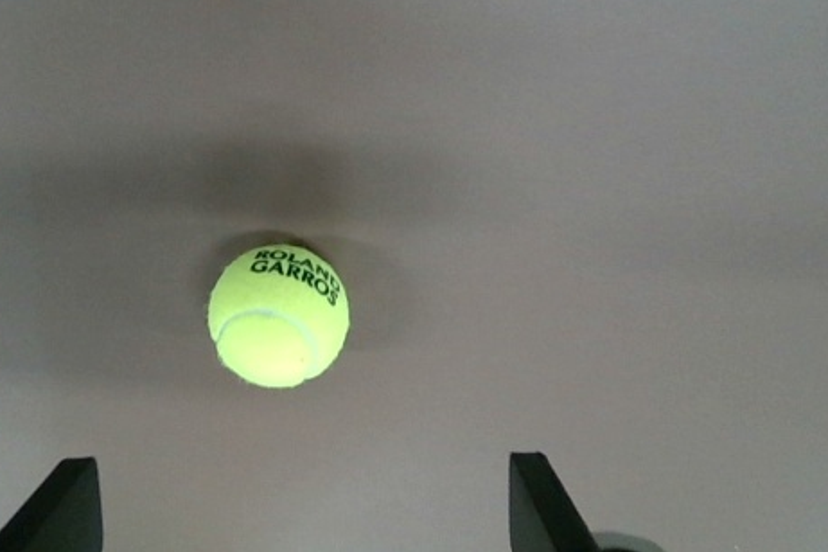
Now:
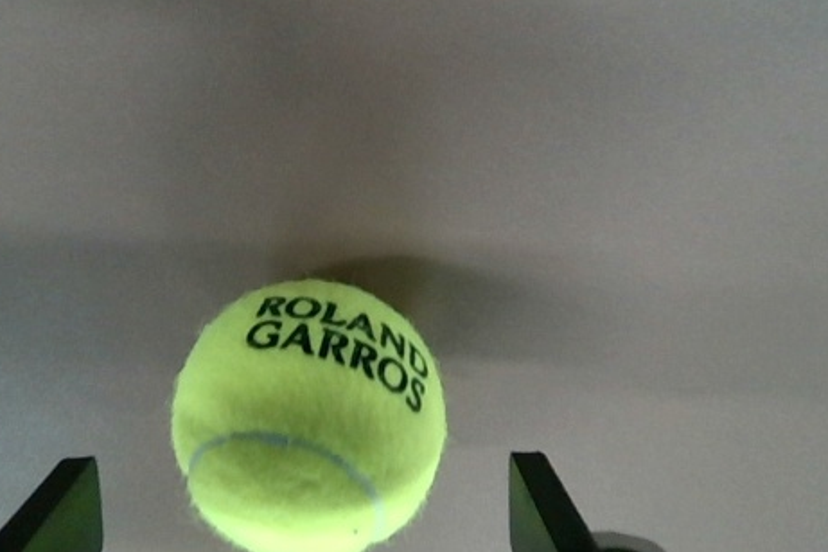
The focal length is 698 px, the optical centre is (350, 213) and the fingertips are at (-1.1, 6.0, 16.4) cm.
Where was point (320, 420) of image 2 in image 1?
[287, 305]
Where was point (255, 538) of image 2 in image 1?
[247, 367]
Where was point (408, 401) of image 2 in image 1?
[329, 299]
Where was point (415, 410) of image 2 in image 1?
[332, 305]
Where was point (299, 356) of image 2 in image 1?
[277, 275]
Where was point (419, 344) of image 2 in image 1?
[335, 275]
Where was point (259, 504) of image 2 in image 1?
[254, 346]
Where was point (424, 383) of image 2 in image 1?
[337, 293]
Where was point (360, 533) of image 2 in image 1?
[304, 361]
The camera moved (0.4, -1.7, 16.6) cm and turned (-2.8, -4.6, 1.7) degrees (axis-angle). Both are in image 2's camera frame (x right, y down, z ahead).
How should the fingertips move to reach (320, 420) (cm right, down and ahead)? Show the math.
Same point in image 1: (287, 305)
Lens distortion: small
With the camera's turn undone = (287, 305) rotated by (2.8, 4.6, -1.7) degrees = (346, 271)
Disparity in y = 271 - 420 = -149 px
Pixels from centre = 271 - 213 = 58 px
Depth = (focal length × move down - pixels from centre × move ahead) / disparity = (698 × (-1.7) - 58 × 16.6) / (-149) = (-1186.6 - 962.8) / (-149) = -2149.4 / (-149) = 14.4 cm
Right of the camera = (x - centre x) × depth / focal length = (320 - 350) × 14.4 / 698 = -0.6 cm
Down from the camera = (y - centre y) × depth / focal length = (420 - 213) × 14.4 / 698 = 4.3 cm
Offset = (right, down, depth) - fingertips = (-0.6, 4.3, 14.4) - (-1.1, 6.0, 16.4) = (0.5, -1.7, -2.0) cm
Is that point where the fingertips would close? no
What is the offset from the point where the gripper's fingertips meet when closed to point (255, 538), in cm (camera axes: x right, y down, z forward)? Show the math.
Same point in image 1: (247, 367)
Lens distortion: small
With the camera's turn undone = (247, 367) rotated by (2.8, 4.6, -1.7) degrees = (308, 333)
Disparity in y = 333 - 538 = -205 px
Pixels from centre = 333 - 213 = 120 px
Depth = (focal length × move down - pixels from centre × move ahead) / disparity = (698 × (-1.7) - 120 × 16.6) / (-205) = (-1186.6 - 1992) / (-205) = -3178.6 / (-205) = 15.5 cm
Right of the camera = (x - centre x) × depth / focal length = (255 - 350) × 15.5 / 698 = -2.1 cm
Down from the camera = (y - centre y) × depth / focal length = (538 - 213) × 15.5 / 698 = 7.2 cm
Offset = (right, down, depth) - fingertips = (-2.1, 7.2, 15.5) - (-1.1, 6.0, 16.4) = (-1.0, 1.2, -0.9) cm
Is that point where the fingertips would close? maybe
